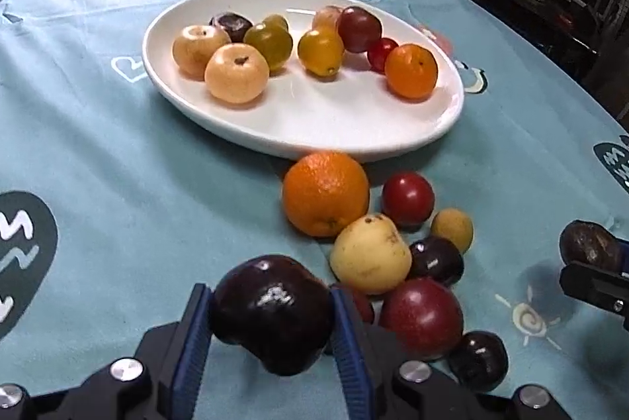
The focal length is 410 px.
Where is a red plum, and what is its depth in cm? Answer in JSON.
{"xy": [422, 318], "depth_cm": 15.8}
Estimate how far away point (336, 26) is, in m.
0.316
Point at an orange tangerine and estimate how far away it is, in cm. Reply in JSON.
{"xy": [410, 71], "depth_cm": 29.3}
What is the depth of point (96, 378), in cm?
7.0
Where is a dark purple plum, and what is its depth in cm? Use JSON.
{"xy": [273, 315], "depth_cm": 10.4}
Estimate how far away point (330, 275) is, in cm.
20.2
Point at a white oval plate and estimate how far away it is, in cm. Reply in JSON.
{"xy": [309, 114], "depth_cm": 28.5}
